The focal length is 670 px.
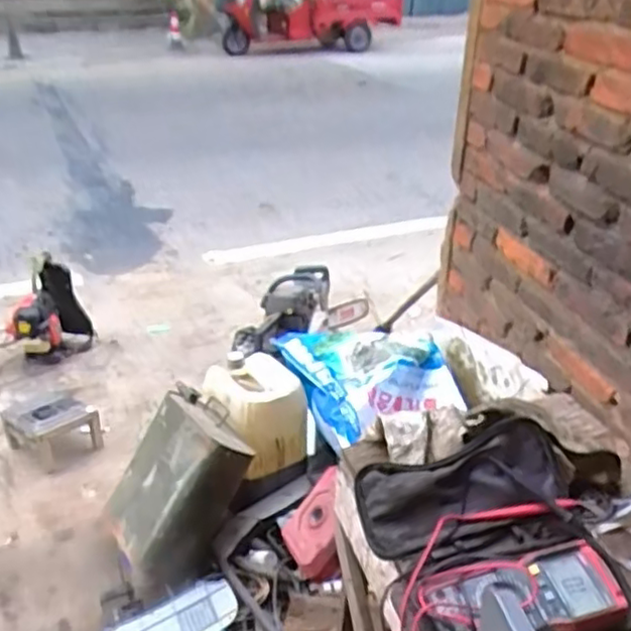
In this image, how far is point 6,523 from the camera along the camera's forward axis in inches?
82.03

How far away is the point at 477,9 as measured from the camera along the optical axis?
1.42 meters

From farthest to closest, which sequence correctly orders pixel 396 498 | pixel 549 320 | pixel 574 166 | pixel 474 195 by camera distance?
pixel 474 195 > pixel 549 320 > pixel 574 166 > pixel 396 498

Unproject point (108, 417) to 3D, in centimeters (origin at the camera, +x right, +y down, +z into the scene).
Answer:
(-84.3, 41.6, 273.7)

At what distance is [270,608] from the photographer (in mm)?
1569

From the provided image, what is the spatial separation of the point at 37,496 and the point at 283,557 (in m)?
1.04

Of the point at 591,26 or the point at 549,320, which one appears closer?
the point at 591,26

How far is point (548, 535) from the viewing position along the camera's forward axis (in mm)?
744

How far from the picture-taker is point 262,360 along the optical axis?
196.2 centimetres

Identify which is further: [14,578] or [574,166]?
[14,578]

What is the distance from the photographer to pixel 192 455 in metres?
1.64

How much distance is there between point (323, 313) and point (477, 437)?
1.46 m

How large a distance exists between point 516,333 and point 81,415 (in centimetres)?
159.1

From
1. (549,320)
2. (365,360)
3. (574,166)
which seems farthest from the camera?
(365,360)

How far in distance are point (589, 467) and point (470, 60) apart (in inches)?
39.41

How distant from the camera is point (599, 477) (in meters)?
0.82

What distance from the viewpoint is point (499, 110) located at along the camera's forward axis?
1468mm

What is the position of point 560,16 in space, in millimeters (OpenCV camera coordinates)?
(457, -557, 1254)

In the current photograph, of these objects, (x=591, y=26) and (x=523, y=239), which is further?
(x=523, y=239)

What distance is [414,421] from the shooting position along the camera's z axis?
838 mm

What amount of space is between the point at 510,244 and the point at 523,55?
39.0 centimetres

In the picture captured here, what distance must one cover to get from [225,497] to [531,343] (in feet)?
2.66

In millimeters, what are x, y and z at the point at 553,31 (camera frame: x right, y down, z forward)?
(456, -542, 1286)
